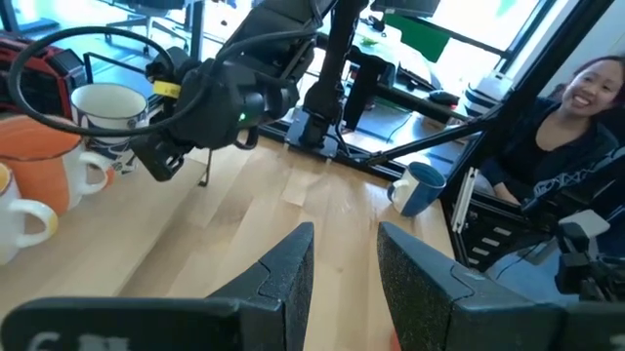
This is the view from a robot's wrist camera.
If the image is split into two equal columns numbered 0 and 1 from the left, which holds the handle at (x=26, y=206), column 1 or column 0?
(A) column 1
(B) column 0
B
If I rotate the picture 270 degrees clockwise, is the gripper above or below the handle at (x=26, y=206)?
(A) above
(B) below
A
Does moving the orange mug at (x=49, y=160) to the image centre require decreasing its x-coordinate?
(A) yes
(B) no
B
